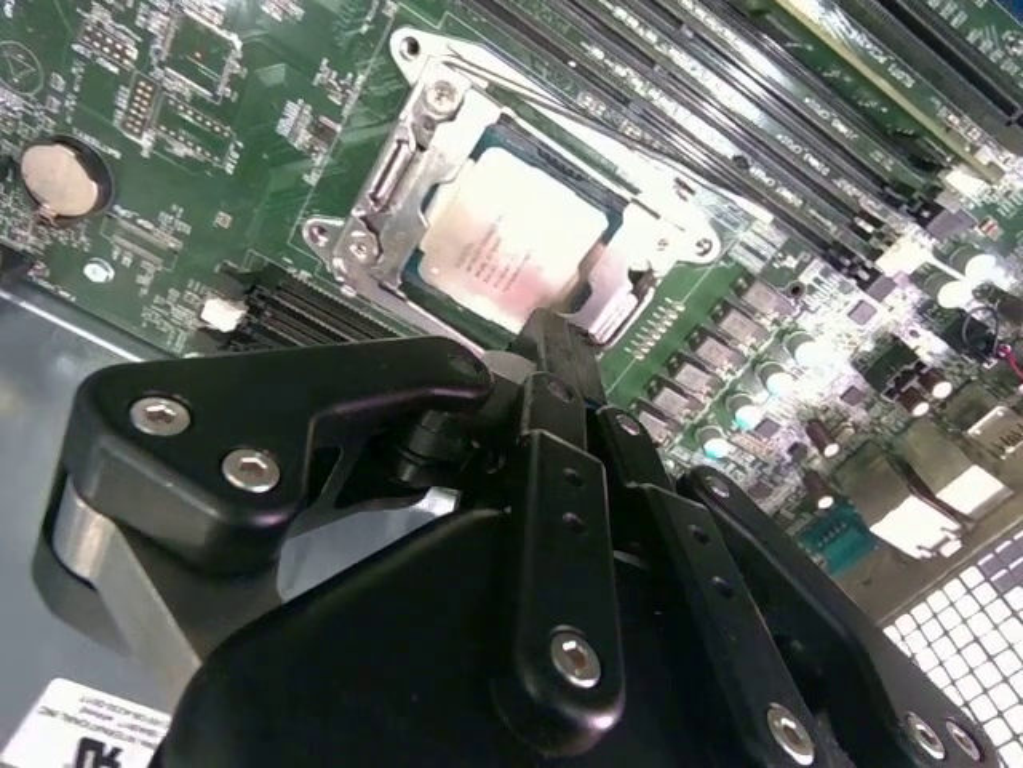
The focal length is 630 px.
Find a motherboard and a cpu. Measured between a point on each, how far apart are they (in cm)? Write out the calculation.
Motherboard: pixel (178, 144), depth: about 17.2 cm
Cpu: pixel (509, 240), depth: about 17.4 cm
Difference across the image: about 9.5 cm
Depth difference = 17.4 - 17.2 = 0.2 cm
Straight-line distance = sqrt(difference across the image^2 + depth difference^2) = sqrt(9.5^2 + 0.2^2) = 9.5 cm
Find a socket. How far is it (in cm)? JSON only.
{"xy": [419, 135], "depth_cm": 16.5}
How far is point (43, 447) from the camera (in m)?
0.159
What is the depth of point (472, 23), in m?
0.155
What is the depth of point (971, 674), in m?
0.175
